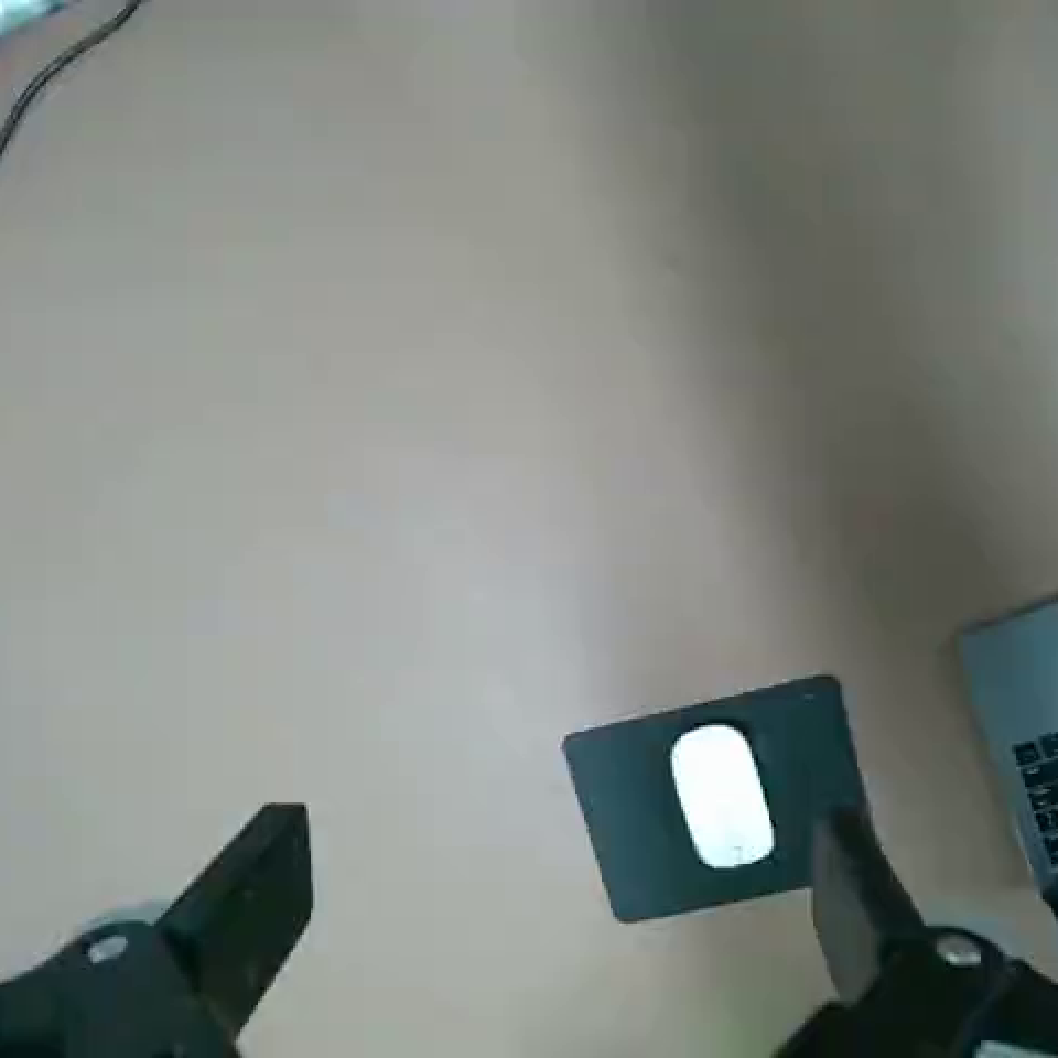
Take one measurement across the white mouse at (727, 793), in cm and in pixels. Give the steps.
Actual size ≈ 6.0 cm
Edge pixels: (682, 807), (760, 784)
Apparent size = sqrt((760 - 682)^2 + (807 - 784)^2) = 81 px
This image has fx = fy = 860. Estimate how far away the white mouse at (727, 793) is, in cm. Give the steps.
Distance = focal length * actual size / apparent size = 860 * 6.0 / 81 = 63.7 cm
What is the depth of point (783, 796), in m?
0.634
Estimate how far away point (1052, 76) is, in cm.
53.3
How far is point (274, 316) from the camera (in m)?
0.593
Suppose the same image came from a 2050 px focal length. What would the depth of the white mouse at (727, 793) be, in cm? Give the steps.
Distance = focal length * actual size / apparent size = 2050 * 6.0 / 81 = 151.9 cm
